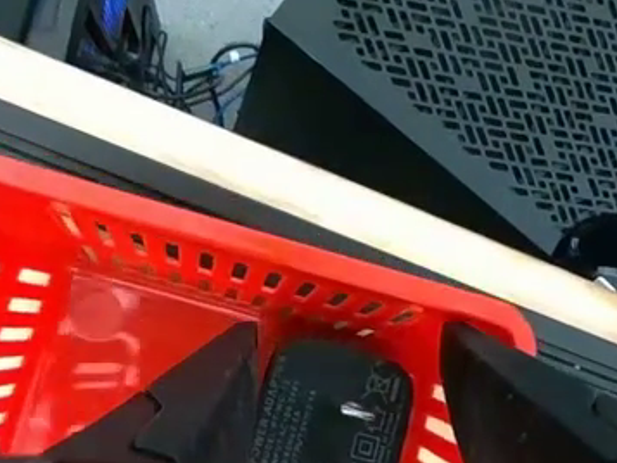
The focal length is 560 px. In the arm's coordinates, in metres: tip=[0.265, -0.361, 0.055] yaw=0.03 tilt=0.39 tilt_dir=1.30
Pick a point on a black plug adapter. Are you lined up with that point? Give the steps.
Black plug adapter: pixel (327, 422)
Spot straight below the gripper: (338, 336)
Error right in the image ~ -0.004 m
Error up in the image ~ -0.018 m
Image right, in the arm's axes = (cos(yaw), sin(yaw)) = (cos(0.03), sin(0.03)) = (1.000, 0.030)
Image up, in the arm's axes = (-sin(yaw), cos(yaw)) = (-0.030, 1.000)
Move = error right * image right + error up * image up = -0.004 * (1.000, 0.030) + (-0.018) * (-0.030, 1.000) = (-0.003, -0.018) m
New position = tip + move = (0.265, -0.361) + (-0.003, -0.018) = (0.262, -0.379) m
Distance to move = sqrt((-0.003)**2 + (-0.018)**2) = 0.018 m
Lined up (within 0.02 m)? 0.018 < 0.02, so yes
